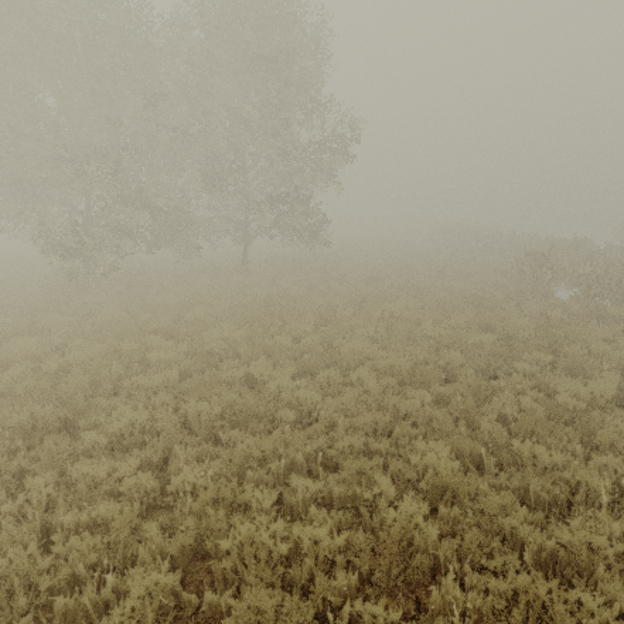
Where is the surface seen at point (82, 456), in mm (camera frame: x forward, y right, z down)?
(6823, -3276, 2030)

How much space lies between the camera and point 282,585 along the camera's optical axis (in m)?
4.95

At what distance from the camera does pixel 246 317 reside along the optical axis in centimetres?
1409

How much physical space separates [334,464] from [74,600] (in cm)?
355

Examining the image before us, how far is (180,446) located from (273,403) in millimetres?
1838

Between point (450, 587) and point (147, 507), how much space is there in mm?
3825

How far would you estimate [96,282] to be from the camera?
1938 cm

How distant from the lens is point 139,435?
7434 mm

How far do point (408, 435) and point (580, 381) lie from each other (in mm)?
4322

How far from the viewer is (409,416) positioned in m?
7.97

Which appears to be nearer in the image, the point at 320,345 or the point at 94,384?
the point at 94,384

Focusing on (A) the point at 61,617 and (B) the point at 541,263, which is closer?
(A) the point at 61,617

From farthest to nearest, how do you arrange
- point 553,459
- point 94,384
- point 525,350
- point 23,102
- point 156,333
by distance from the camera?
point 23,102 > point 156,333 > point 525,350 > point 94,384 > point 553,459

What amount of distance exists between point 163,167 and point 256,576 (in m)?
18.4

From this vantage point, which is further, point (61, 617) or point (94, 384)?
point (94, 384)

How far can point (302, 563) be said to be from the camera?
4.68 m

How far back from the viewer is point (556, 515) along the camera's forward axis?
5.76m

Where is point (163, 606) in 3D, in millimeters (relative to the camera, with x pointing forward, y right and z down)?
(4485, -1356, 2672)

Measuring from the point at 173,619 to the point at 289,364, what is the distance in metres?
6.05

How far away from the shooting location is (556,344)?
1103cm

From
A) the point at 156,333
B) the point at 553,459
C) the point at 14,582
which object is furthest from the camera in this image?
the point at 156,333

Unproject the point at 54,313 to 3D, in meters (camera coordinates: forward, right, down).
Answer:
(14.07, -7.82, -0.02)
